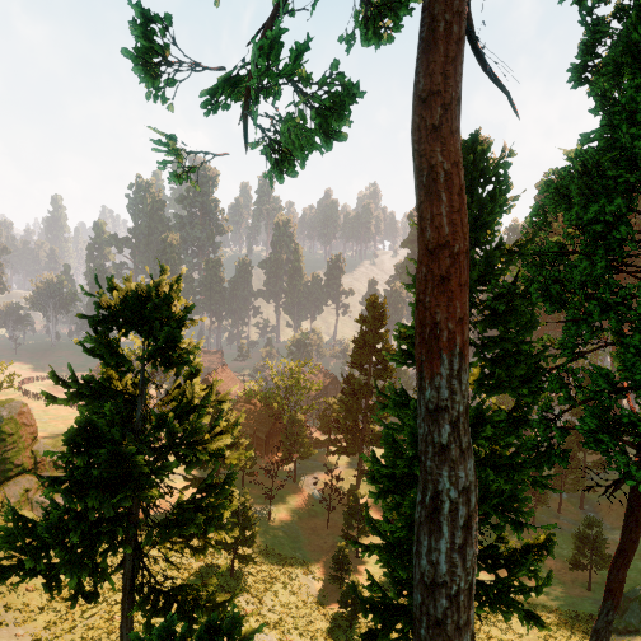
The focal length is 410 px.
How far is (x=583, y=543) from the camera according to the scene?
33.3 metres

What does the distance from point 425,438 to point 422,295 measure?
3.16m

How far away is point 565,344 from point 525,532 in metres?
35.1

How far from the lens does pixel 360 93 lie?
577 inches

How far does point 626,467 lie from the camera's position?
11.5m

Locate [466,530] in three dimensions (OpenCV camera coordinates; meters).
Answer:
(3.03, 4.41, 8.34)

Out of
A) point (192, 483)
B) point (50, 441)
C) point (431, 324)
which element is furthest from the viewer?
point (50, 441)

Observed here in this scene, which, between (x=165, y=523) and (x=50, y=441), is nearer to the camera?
(x=165, y=523)

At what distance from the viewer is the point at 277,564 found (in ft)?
105

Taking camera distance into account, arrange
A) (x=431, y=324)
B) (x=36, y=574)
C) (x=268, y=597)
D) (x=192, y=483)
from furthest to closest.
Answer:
(x=192, y=483) → (x=268, y=597) → (x=36, y=574) → (x=431, y=324)

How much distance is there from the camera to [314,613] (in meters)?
27.2

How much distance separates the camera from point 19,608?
20236mm

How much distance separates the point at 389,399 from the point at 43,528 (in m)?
12.0

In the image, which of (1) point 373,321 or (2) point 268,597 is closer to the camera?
(2) point 268,597

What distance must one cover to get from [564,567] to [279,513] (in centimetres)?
2716

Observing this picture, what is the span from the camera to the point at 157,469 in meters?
13.2

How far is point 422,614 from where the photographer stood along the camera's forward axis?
8.39m

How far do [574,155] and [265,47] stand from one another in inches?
416

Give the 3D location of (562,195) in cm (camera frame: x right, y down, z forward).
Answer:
(880, -450, 1513)

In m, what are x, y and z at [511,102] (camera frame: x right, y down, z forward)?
(8.03, -9.09, 17.62)

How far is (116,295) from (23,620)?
61.9ft

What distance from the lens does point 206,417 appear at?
1400cm

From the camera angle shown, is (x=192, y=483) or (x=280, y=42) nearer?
(x=280, y=42)
